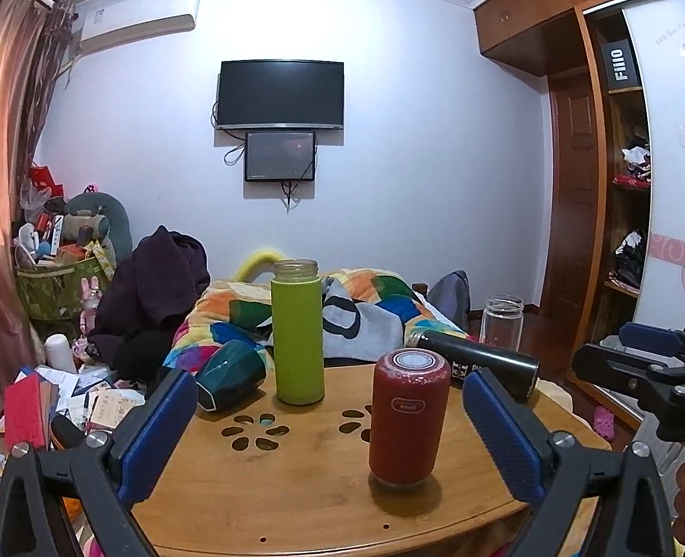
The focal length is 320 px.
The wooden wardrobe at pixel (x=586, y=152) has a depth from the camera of 1.7 m.
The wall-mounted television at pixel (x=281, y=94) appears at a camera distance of 1.6 m.
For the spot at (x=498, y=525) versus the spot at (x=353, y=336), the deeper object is the spot at (x=353, y=336).
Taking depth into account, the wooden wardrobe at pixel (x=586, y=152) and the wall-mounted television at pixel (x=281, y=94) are 2.1 m apart.
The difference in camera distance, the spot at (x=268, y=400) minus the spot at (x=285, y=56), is -1.2 m.
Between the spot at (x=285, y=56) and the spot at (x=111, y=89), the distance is 1.2 m.
